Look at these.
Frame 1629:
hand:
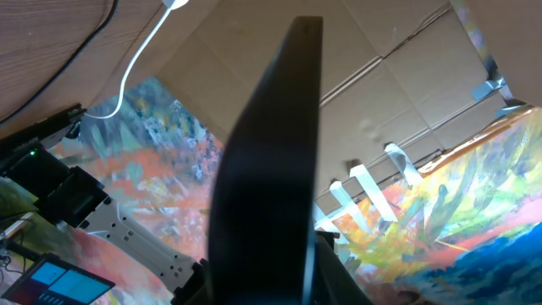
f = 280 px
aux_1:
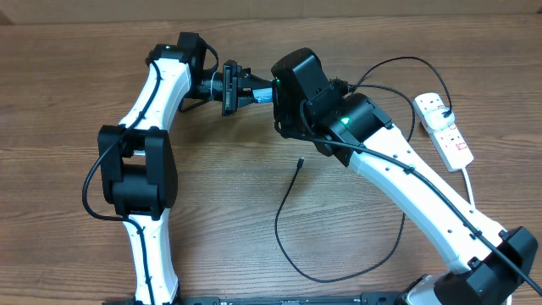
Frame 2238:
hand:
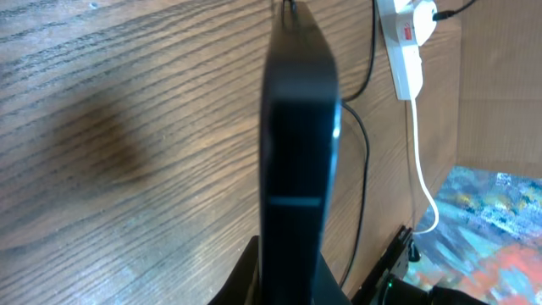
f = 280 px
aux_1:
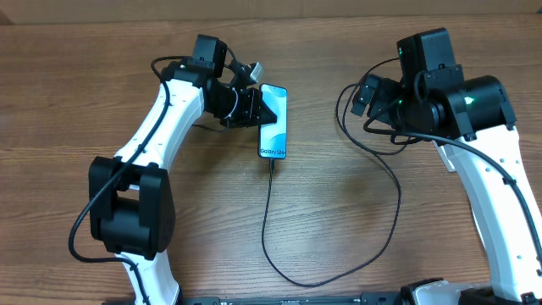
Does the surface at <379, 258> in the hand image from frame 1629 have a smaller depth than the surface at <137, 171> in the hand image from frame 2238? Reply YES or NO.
NO

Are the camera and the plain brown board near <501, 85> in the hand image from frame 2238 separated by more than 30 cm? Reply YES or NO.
YES

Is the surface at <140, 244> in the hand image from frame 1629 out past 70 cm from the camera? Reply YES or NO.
NO

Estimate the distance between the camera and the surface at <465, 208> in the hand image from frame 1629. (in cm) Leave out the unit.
115

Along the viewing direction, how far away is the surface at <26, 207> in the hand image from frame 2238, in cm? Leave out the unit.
15

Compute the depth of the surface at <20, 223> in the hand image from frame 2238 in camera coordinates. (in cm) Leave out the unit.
15

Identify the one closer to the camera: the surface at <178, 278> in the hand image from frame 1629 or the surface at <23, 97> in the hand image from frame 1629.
surface at <23, 97> in the hand image from frame 1629

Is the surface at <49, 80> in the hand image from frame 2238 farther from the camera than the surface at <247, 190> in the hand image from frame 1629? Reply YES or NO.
YES

